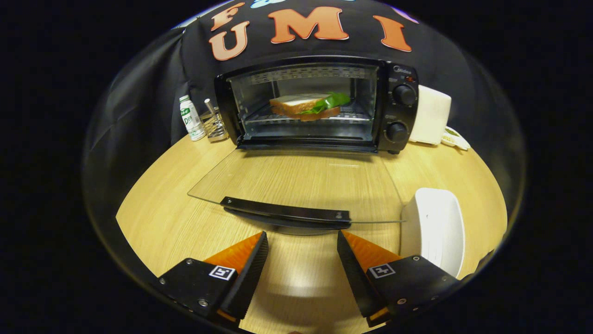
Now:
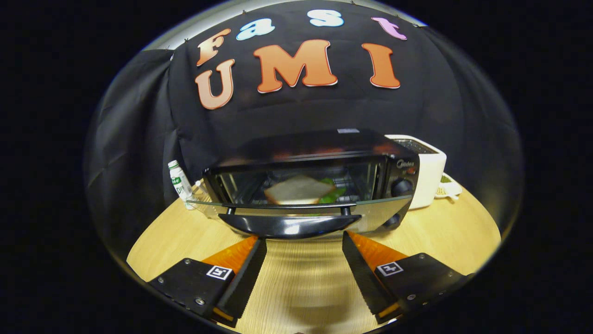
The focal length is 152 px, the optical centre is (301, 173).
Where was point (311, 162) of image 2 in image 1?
[315, 59]
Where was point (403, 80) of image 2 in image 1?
[414, 47]
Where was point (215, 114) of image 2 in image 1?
[227, 64]
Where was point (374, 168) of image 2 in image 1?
[374, 75]
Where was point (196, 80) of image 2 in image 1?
[210, 40]
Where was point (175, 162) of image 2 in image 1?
[186, 97]
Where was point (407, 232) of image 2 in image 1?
[416, 161]
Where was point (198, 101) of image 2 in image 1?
[211, 55]
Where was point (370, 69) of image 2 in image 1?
[381, 33]
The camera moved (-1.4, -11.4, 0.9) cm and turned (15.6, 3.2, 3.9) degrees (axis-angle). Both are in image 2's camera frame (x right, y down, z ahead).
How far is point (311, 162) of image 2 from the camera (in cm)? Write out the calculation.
In image 1: (315, 59)
Lens distortion: too large to triangulate
Depth: about 18.0 cm
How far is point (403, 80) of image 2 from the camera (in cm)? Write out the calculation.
In image 1: (414, 47)
Lens distortion: too large to triangulate
Depth: about 42.8 cm
